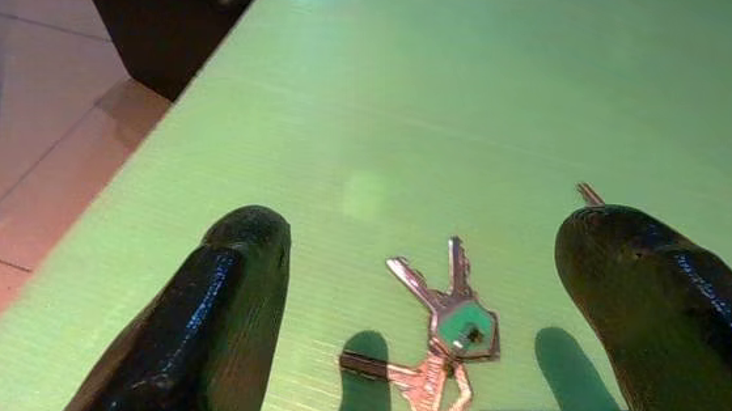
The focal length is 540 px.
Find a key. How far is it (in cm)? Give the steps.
Pixel: (419, 385)
Opposite edges: (349, 350), (469, 402)
Apparent size = √((469 − 349)² + (402 − 350)²) = 131 px
Actual size ≈ 4.2 cm
Depth = focal length × actual size ÷ apparent size = 540 × 4.2 ÷ 131 = 17.3 cm
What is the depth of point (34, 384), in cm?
16.9
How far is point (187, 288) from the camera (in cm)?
7.0
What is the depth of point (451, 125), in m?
0.246
